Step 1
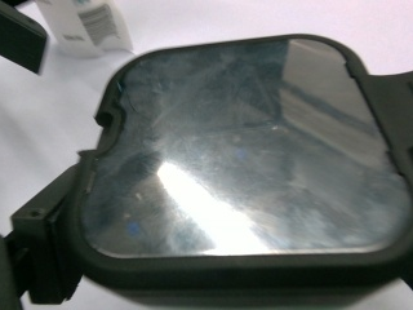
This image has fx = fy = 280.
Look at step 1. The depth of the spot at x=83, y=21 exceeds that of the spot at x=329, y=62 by 15 centimeters.
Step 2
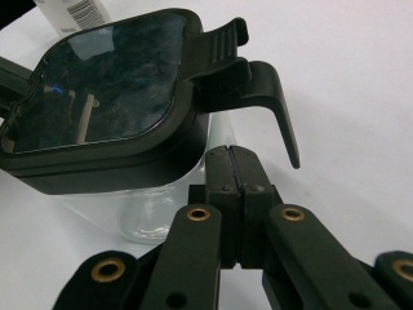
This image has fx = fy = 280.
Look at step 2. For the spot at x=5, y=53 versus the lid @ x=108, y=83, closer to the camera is the lid @ x=108, y=83.
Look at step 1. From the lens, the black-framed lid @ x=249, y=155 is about 6 centimeters away.
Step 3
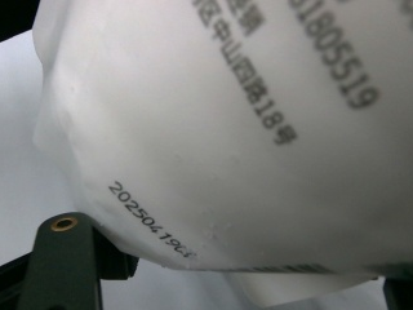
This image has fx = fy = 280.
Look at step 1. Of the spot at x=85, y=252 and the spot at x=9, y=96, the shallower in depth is the spot at x=85, y=252.
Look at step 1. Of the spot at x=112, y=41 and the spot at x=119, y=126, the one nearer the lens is the spot at x=119, y=126.
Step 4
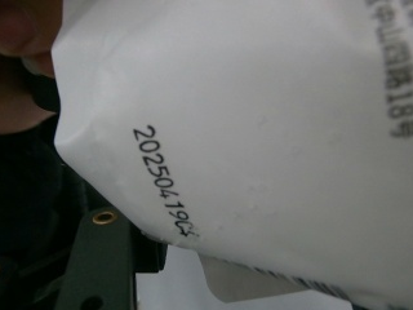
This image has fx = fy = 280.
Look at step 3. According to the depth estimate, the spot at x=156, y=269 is 12 centimeters from the camera.
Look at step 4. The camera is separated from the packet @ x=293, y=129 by 5 centimeters.
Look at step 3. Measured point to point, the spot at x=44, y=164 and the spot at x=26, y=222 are 4 centimeters apart.
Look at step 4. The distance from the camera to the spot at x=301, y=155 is 5 centimeters.
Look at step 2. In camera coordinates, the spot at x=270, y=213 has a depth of 7 centimeters.
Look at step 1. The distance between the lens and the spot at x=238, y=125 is 6 centimeters.
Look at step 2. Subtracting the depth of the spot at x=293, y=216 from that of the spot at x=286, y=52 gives 14 centimeters.
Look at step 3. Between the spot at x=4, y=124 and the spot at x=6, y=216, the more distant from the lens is the spot at x=4, y=124.
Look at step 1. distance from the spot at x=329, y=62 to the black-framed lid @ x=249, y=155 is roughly 4 centimeters
